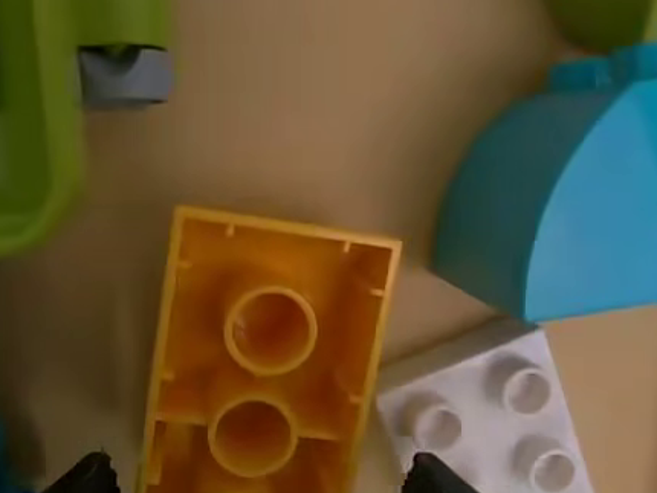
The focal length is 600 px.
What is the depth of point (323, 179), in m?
0.10
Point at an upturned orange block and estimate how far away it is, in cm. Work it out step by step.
Pixel: (254, 437)
Opposite edges: (149, 410), (359, 440)
Size in pixels = √((359 - 149)² + (440 - 410)²) = 212 px
Physical size ≈ 2.9 cm
Distance = focal length × physical size / size in pixels = 600 × 2.9 / 212 = 8.2 cm
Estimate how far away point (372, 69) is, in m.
0.10
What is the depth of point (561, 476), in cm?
10.9
